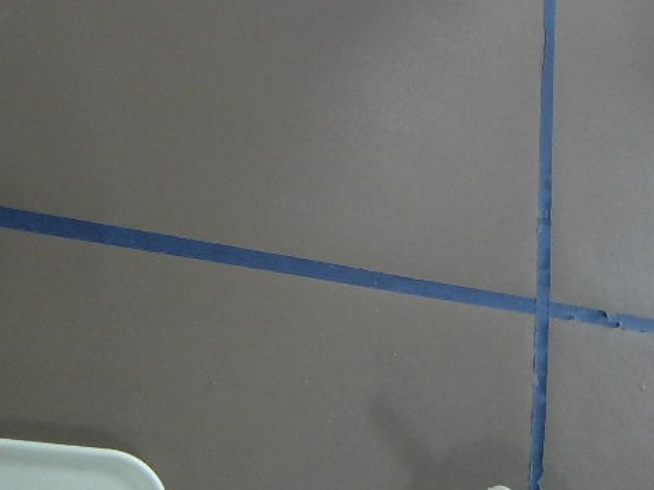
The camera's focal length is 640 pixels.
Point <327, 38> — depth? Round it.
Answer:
It's 15in away.
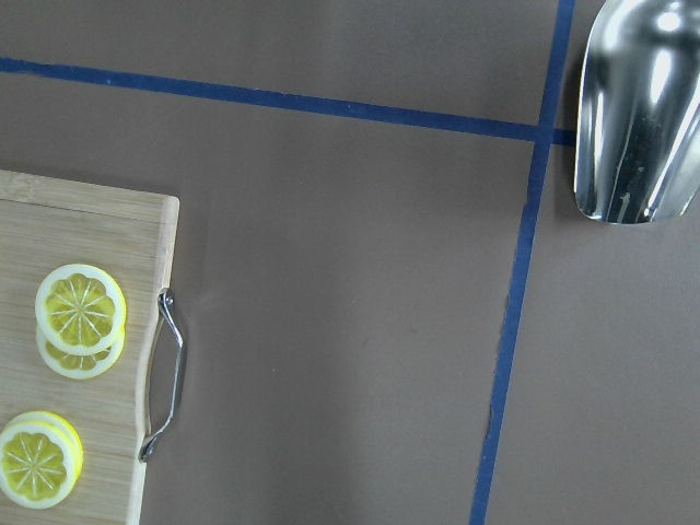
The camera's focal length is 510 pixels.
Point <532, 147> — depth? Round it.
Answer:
It's 13in away.
